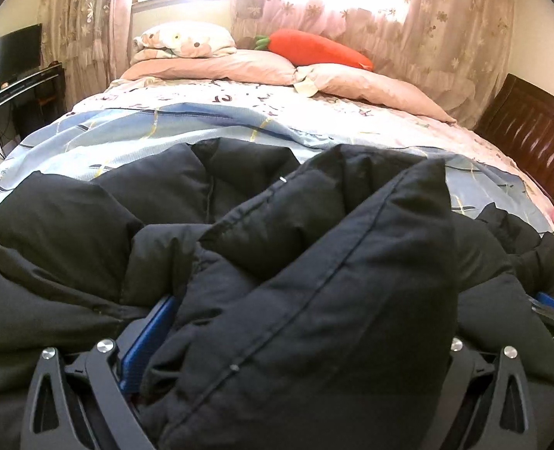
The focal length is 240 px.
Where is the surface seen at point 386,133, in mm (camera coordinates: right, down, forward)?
(242, -204, 457)

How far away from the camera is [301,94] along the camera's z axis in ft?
2.046

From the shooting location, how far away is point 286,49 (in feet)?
2.566

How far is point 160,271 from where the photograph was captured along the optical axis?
10.6cm

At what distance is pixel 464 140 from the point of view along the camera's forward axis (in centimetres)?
63.5

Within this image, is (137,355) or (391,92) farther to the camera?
(391,92)

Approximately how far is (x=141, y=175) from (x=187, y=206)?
42 mm

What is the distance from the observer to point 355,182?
10.8 cm

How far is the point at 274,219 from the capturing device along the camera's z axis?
98mm

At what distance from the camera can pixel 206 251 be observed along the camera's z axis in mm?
101

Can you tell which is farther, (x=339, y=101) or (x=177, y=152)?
(x=339, y=101)

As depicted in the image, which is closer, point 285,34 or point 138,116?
point 138,116

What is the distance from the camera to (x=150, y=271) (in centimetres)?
10.4

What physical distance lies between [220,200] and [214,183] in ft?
0.046

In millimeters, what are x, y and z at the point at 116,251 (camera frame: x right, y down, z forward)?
(-85, 13, 104)

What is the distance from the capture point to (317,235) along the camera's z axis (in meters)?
0.096

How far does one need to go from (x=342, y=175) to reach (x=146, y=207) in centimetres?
11.4

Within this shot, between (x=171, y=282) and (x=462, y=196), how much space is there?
41.9 centimetres

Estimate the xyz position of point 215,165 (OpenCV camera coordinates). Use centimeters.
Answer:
(-4.2, -4.1, 15.4)

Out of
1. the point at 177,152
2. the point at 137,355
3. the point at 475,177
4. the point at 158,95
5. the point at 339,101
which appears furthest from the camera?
the point at 339,101

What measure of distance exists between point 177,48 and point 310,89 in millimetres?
480

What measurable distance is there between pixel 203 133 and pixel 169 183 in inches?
6.66

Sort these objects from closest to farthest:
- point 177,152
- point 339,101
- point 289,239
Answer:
point 289,239 < point 177,152 < point 339,101
